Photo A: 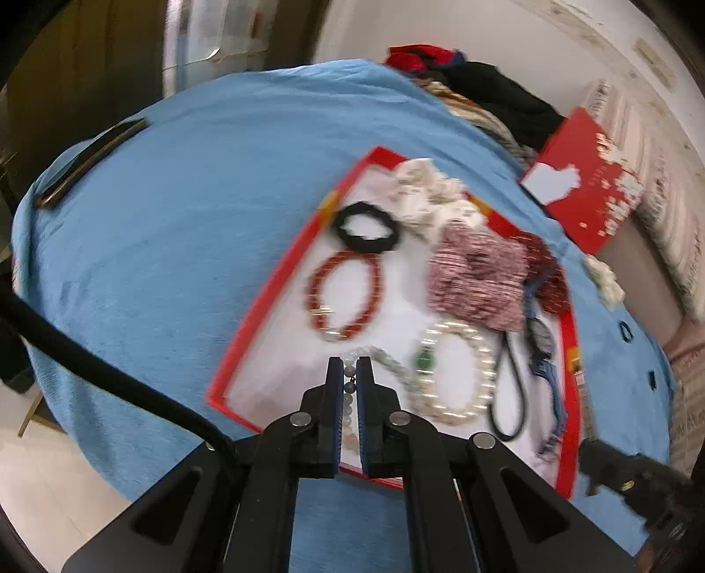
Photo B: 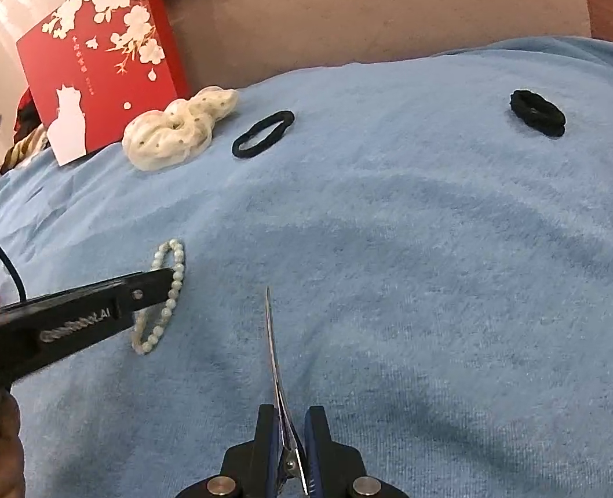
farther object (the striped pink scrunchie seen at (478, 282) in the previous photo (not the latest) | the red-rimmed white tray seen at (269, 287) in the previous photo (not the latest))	the striped pink scrunchie
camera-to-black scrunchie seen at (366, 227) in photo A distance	8.1 inches
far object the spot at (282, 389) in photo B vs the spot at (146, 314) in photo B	the spot at (146, 314) in photo B
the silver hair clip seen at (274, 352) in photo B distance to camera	5.9 inches
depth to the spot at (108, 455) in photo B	5.4 inches
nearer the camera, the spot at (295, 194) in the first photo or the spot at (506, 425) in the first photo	the spot at (506, 425) in the first photo
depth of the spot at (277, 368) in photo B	5.7 inches
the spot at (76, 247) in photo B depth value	10.1 inches
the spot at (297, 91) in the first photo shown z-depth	12.9 inches
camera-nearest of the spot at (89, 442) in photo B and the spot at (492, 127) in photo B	the spot at (89, 442) in photo B
